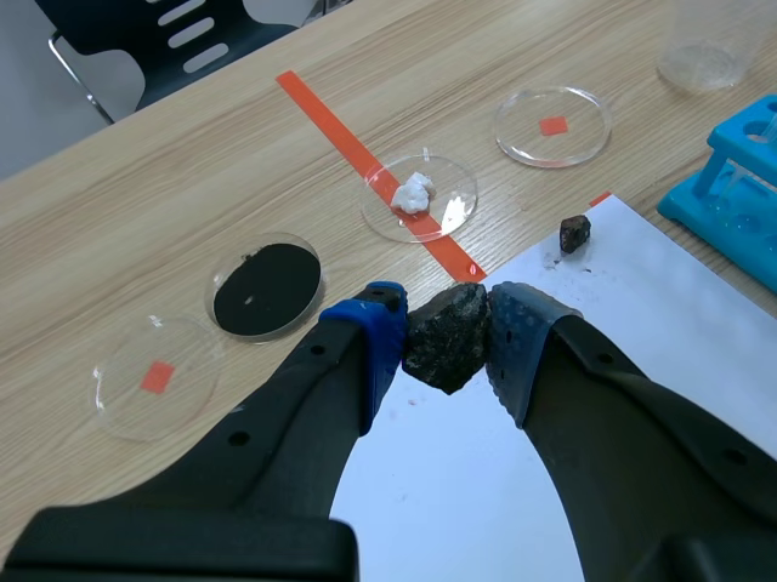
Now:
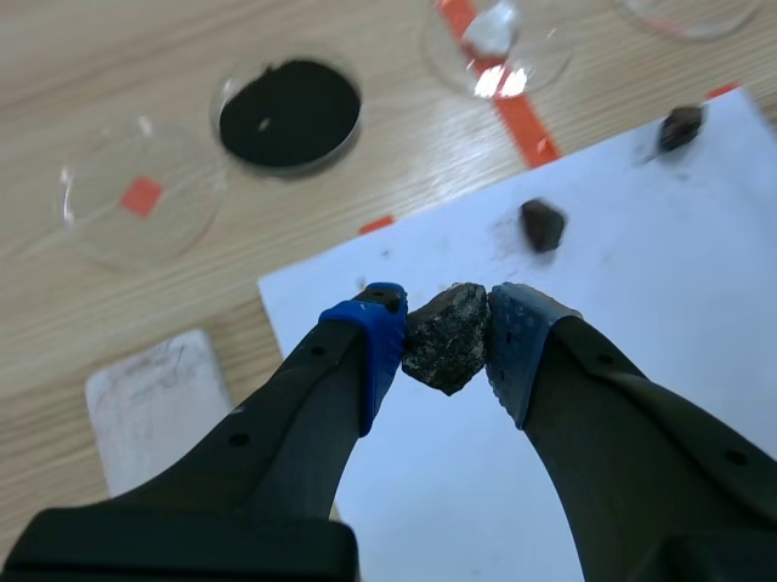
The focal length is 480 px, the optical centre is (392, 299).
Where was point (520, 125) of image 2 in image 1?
[449, 258]
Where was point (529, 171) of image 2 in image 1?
hidden
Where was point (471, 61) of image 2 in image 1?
[401, 218]
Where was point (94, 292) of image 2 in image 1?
[124, 465]
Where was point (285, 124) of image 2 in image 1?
[265, 297]
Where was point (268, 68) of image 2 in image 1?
[247, 256]
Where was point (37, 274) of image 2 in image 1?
[76, 459]
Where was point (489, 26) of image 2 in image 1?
[410, 190]
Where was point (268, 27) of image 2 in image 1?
[244, 227]
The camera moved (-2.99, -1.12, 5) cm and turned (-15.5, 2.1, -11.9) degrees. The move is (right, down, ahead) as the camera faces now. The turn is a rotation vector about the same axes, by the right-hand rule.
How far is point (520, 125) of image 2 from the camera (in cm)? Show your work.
Same point in image 1: (449, 258)
Lens distortion: small
Corrected for the turn = (449, 258) rotated by (15.5, -2.1, 11.9) degrees = (456, 134)
Parallax in x = 456 - 520 = -64 px
Pixels from centre = 456 - 392 = 64 px
Depth = (focal length · move right - pixels from centre · move ahead) / parallax = (480 · (-2.99) - 64 · 5) / (-64) = (-1435.2 - 320) / (-64) = -1755.2 / (-64) = 27.4 cm
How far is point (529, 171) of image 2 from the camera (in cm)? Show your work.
Same point in image 1: hidden, so can't triangulate
Estimated depth ≈ 26.2 cm
